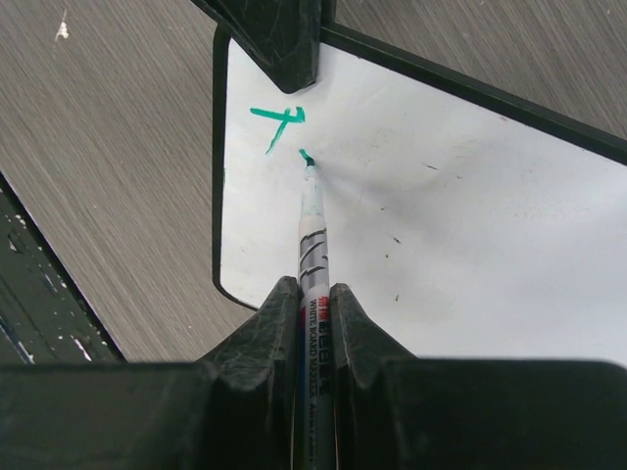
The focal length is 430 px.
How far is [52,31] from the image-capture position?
314mm

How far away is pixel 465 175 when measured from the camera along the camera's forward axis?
0.517 ft

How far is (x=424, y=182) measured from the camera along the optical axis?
166mm

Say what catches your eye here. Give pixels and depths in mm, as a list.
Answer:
- marker (312, 221): 147 mm
- whiteboard (503, 245): 177 mm

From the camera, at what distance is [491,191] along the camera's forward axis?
159mm

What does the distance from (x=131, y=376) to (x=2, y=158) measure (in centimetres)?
36.9

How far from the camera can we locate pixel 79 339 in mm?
331

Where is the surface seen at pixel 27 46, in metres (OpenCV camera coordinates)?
(-0.210, -0.139, 0.316)

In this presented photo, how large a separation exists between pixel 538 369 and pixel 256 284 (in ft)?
0.798

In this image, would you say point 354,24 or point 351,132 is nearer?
point 351,132

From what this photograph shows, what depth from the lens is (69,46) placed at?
0.314 metres

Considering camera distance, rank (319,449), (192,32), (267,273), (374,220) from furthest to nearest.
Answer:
(192,32)
(267,273)
(374,220)
(319,449)

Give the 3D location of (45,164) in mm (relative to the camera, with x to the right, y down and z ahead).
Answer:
(-201, -53, 322)

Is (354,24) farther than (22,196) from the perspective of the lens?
No

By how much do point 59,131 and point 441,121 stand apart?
29.4 centimetres

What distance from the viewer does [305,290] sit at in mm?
129

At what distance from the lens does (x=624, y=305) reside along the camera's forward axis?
0.177 m

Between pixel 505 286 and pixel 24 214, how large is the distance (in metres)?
0.338
